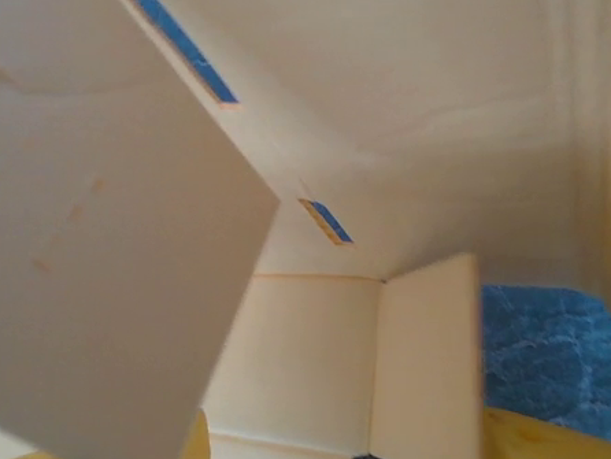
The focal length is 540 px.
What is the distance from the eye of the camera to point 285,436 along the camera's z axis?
141 millimetres

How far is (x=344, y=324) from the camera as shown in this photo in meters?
0.139

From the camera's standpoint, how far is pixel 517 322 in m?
0.129

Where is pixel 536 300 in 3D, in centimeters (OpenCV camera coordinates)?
(5.7, 1.7, 12.8)

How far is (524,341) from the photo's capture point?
0.418ft

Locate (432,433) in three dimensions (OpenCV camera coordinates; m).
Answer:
(0.022, 0.035, 0.089)

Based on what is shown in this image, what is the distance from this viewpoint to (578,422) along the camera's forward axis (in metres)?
0.119

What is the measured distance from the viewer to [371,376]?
0.130 m

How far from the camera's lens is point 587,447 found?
0.072 meters

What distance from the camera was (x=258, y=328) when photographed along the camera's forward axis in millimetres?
148

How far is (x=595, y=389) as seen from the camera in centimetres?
11.9
